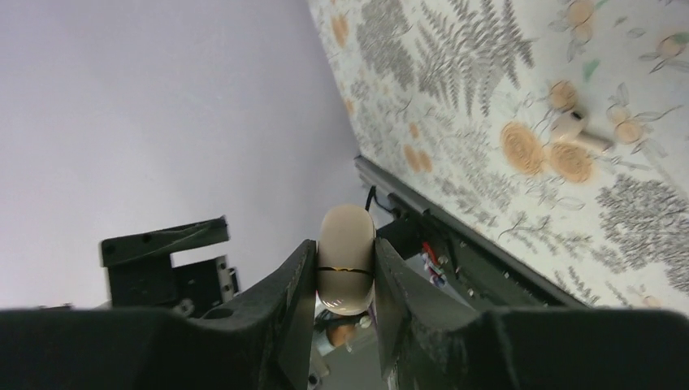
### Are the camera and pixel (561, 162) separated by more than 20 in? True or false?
false

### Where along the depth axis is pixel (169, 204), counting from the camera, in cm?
Pixel (169, 204) sits about 72.6 cm away.

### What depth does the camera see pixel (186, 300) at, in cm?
That's 30.2 cm.

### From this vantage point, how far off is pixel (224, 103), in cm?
Its depth is about 69.1 cm.

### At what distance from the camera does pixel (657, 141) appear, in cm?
Roughly 15.4 cm from the viewpoint.

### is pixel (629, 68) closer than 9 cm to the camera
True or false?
false

